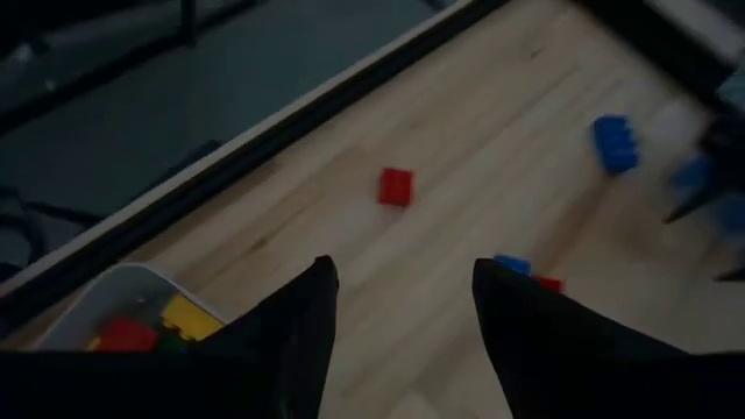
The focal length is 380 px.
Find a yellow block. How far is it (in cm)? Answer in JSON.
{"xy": [182, 314], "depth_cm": 28.5}
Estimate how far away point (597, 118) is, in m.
0.47
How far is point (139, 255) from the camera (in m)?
0.33
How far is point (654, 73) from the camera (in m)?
0.52
